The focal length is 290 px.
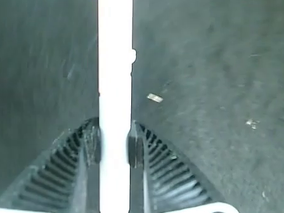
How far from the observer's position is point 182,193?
0.095 m

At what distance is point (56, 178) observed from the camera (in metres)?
0.098

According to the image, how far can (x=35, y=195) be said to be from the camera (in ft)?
0.296

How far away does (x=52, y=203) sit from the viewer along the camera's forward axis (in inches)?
3.52

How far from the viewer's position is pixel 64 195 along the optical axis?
3.68 inches
